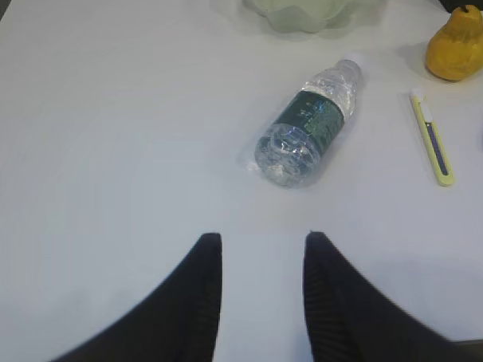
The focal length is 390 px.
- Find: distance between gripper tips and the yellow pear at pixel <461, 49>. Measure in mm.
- I estimate 419 mm.
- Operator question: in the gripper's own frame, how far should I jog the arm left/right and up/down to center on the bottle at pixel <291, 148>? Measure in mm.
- Shift 29 mm to the right and 47 mm down.
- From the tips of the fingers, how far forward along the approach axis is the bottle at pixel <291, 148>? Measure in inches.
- 9.2 in from the fingertips.
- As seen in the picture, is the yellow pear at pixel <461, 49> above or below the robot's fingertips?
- The yellow pear at pixel <461, 49> appears above the robot's fingertips in the picture.
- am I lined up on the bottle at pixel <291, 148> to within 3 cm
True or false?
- false
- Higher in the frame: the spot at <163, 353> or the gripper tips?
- The gripper tips are higher in the frame.
